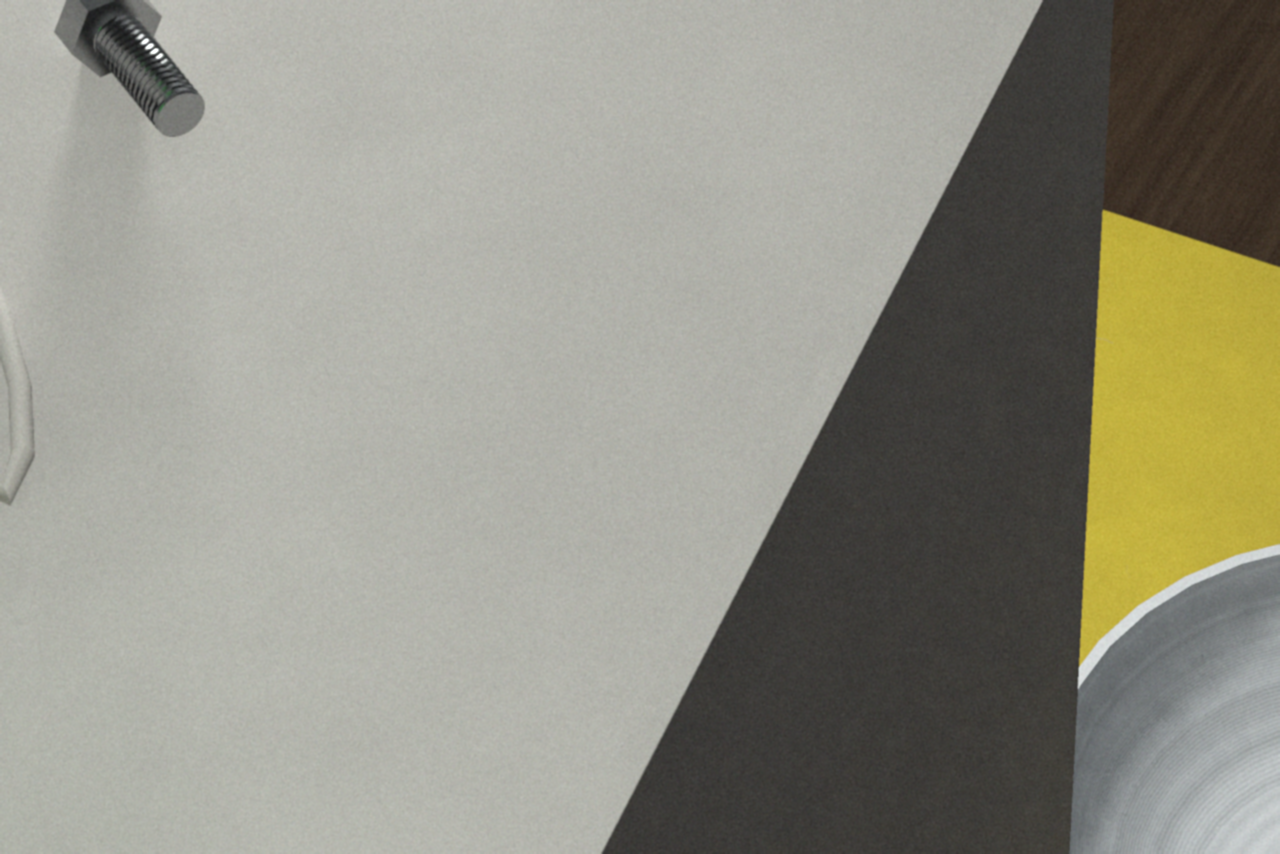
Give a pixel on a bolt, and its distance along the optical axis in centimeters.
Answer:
(132, 58), 57.5 centimeters

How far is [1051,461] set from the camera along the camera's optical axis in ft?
2.22

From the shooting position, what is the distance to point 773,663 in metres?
0.54

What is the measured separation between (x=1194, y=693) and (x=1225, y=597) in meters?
0.03

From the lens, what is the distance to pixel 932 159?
566mm

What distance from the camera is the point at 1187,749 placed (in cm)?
103.2

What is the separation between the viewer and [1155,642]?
102.6 centimetres

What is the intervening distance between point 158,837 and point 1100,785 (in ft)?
1.80

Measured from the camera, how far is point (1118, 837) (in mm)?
1011

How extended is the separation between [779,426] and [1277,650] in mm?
531

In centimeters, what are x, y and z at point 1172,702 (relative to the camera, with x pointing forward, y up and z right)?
(103.1, -6.9, 13.4)

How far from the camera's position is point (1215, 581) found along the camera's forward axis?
40.48 inches

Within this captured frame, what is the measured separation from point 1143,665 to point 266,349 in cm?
51.3

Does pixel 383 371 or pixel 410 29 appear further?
pixel 410 29

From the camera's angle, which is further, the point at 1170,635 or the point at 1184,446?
the point at 1184,446

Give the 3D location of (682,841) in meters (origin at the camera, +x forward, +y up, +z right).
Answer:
(0.520, -0.053, 0.005)

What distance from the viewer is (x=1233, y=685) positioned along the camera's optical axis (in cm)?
103.8

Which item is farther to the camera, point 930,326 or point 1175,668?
point 1175,668
